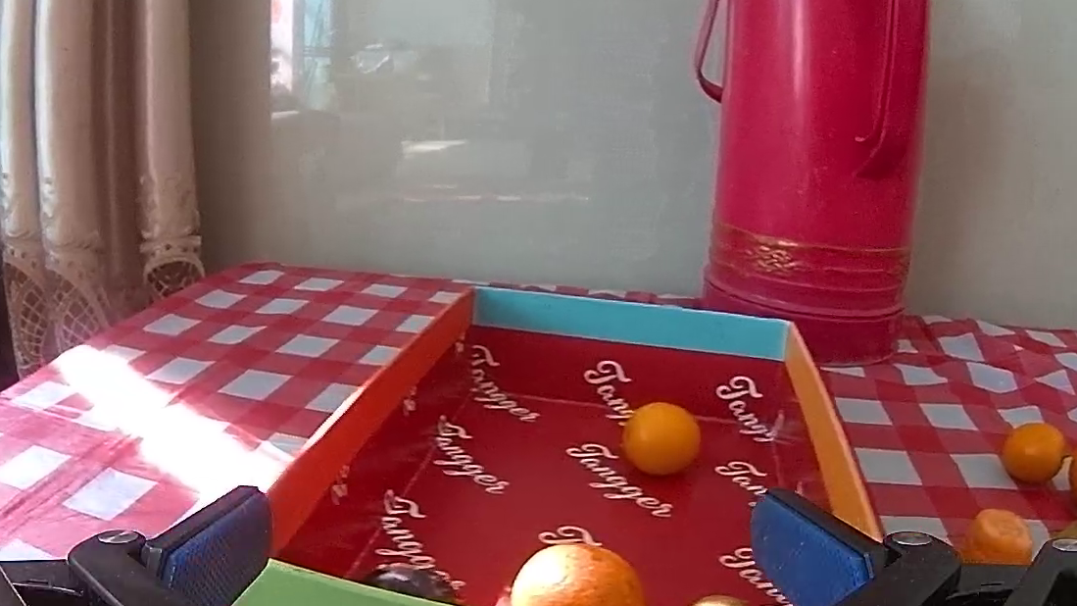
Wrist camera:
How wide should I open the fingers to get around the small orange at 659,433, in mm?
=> 34 millimetres.
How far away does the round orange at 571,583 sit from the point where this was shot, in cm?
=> 19.7 centimetres.
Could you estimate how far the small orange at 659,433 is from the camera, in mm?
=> 304 millimetres.
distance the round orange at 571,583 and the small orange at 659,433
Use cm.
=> 11.9 centimetres.
